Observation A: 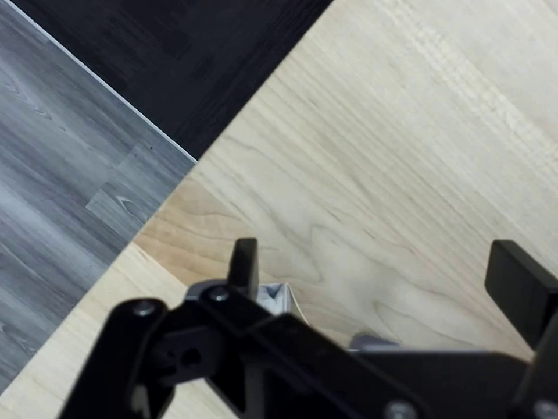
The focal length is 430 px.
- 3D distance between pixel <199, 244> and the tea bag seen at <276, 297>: 46 millimeters
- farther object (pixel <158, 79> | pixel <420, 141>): Pixel <158, 79>
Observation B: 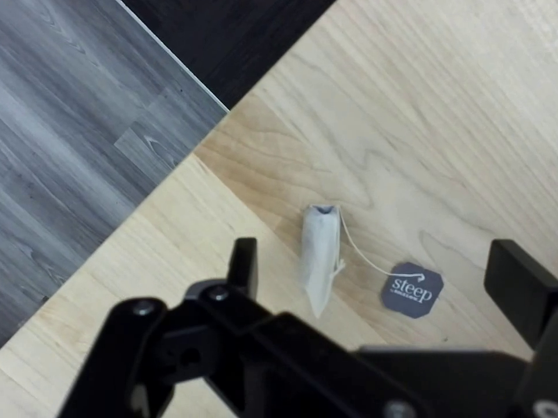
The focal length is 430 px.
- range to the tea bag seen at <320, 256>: 193 millimeters
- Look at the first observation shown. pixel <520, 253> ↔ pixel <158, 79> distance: 1043 millimeters
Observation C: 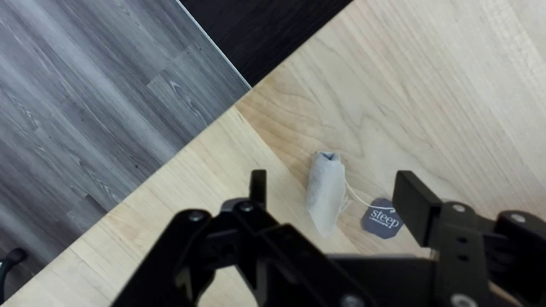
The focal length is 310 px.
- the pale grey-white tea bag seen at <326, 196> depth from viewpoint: 195 millimeters
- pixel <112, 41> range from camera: 1045 millimeters
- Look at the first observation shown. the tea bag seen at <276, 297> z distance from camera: 197 millimeters
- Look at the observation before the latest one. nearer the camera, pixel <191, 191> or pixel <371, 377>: Pixel <371, 377>
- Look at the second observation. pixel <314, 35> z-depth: 199 millimeters
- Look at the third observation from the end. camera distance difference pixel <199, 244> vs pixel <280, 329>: 115 millimeters
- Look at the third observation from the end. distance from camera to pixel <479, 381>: 86 millimeters
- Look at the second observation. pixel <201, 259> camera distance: 226 millimeters
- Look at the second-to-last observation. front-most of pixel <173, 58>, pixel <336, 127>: Pixel <336, 127>
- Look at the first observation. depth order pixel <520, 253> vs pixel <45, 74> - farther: Pixel <45, 74>
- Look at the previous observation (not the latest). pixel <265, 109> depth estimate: 208 millimeters
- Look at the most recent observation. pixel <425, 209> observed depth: 132 millimeters
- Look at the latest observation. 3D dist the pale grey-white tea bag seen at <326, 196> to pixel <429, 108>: 91 millimeters
